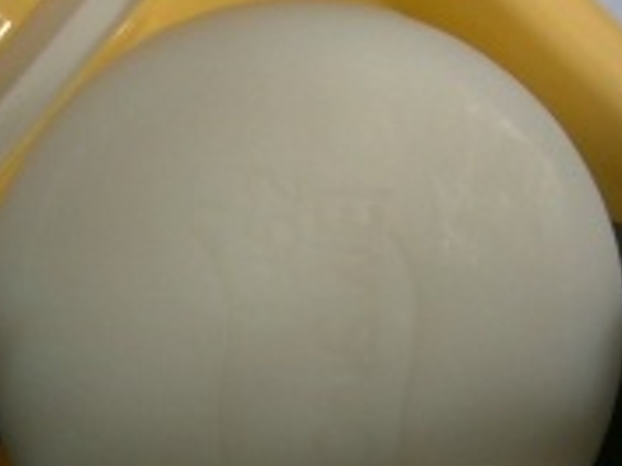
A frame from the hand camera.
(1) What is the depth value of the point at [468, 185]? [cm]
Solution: 7
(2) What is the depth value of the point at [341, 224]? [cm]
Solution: 6
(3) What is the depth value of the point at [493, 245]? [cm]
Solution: 7
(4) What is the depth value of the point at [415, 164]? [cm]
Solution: 7
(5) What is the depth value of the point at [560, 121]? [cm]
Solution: 9
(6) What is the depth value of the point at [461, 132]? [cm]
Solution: 7
